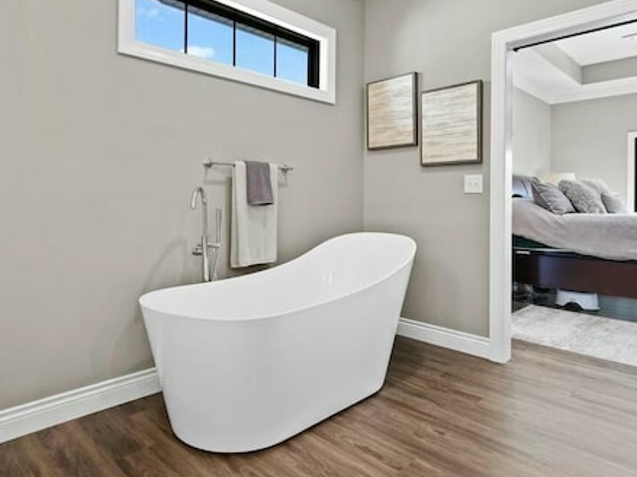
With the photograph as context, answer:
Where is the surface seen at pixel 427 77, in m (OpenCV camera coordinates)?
(0.72, -1.08, 2.99)

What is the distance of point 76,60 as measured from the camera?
185 cm

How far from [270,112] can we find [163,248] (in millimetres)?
1071

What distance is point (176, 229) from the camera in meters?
2.26

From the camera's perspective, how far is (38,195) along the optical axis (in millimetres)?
1775

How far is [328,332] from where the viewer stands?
6.10 feet

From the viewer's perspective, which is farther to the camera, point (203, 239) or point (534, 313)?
point (534, 313)

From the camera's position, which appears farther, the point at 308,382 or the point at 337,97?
the point at 337,97

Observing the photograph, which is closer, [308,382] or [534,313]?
[308,382]

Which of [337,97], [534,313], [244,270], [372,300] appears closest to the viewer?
[372,300]

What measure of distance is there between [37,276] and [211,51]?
150 centimetres

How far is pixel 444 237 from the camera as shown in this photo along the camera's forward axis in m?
2.98

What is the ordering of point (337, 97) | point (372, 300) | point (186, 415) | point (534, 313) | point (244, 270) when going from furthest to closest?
point (534, 313) > point (337, 97) > point (244, 270) > point (372, 300) > point (186, 415)

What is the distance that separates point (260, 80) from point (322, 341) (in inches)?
63.0

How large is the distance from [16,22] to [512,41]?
2518 mm

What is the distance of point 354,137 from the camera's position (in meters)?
3.32

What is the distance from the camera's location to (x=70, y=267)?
1884 mm

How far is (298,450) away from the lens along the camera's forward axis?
1.72 meters

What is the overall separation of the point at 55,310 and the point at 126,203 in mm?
555

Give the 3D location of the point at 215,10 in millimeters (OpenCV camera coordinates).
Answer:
(-594, -1309, 2481)

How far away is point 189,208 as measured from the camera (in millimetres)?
2309

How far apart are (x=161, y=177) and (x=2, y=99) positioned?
73 cm

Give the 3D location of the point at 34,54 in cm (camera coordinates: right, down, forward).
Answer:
(-116, -75, 173)
